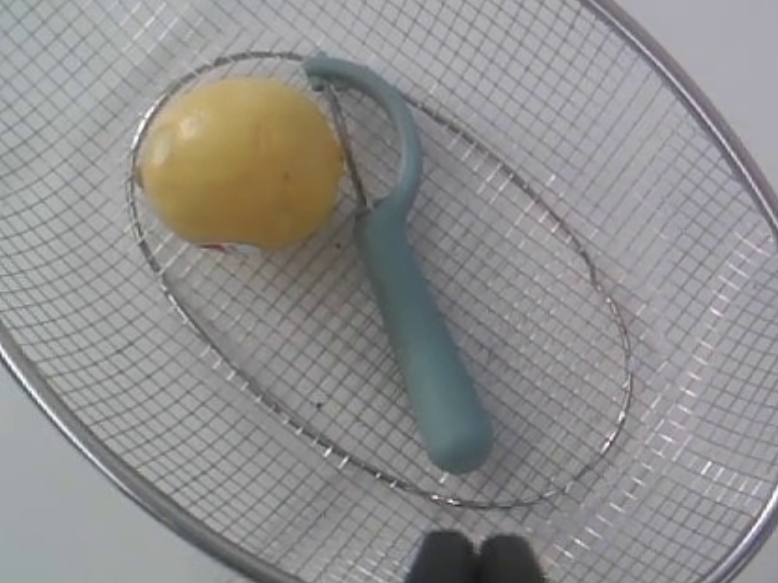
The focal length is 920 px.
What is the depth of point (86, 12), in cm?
34.7
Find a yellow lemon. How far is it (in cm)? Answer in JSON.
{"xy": [240, 159], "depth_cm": 28.5}
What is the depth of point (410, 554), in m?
0.327
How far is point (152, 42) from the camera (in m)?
0.349
